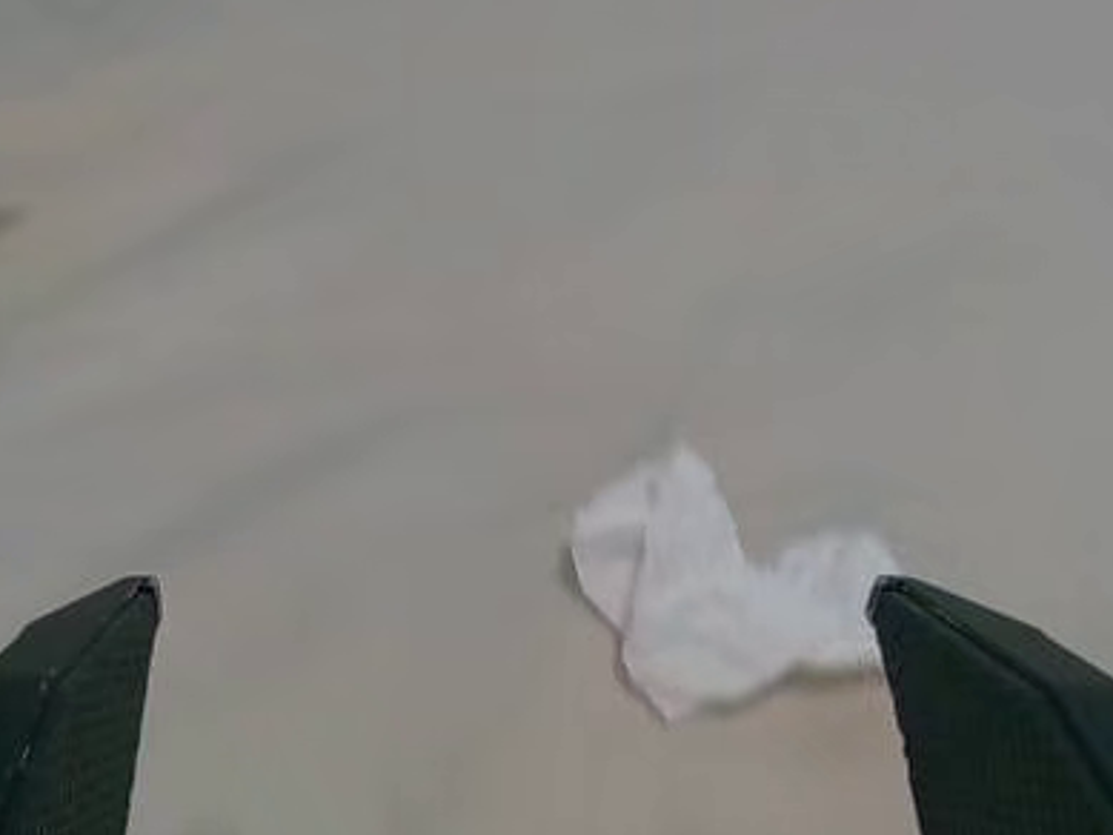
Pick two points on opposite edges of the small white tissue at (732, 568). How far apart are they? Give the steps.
Actual size ≈ 5.8 cm
Endpoints: (594, 604), (871, 533)
Apparent size = √((871 − 594)² + (604 − 533)²) = 286 px
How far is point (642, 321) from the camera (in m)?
0.326
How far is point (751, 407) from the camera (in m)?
0.288
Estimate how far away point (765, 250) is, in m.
0.357
